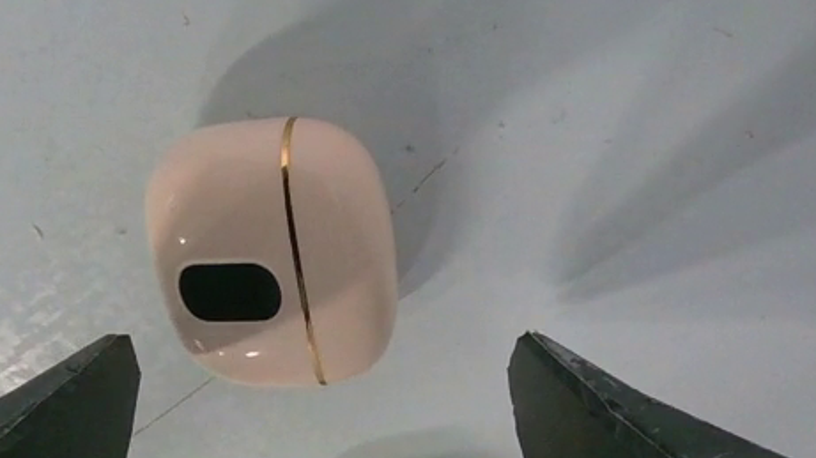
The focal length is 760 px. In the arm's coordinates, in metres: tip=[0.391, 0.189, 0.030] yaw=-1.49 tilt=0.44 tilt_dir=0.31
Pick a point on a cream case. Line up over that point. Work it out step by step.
Cream case: pixel (277, 250)
Going straight down, the gripper lands at: (322, 348)
Gap right in the image ≈ -0.007 m
Gap up in the image ≈ 0.025 m
Image right, in the arm's axes = (cos(yaw), sin(yaw)) = (cos(-1.49), sin(-1.49)) = (0.081, -0.997)
Image up, in the arm's axes = (-sin(yaw), cos(yaw)) = (0.997, 0.081)
Move = gap right × image right + gap up × image up = -0.007 × (0.081, -0.997) + 0.025 × (0.997, 0.081) = (0.024, 0.009) m
Goal = tip + move = (0.391, 0.189) + (0.024, 0.009) = (0.415, 0.198) m
Distance to move = √(0.024² + 0.009²) = 0.026 m
Already lined up (within 0.02 m)? 0.026 ≥ 0.02, so no
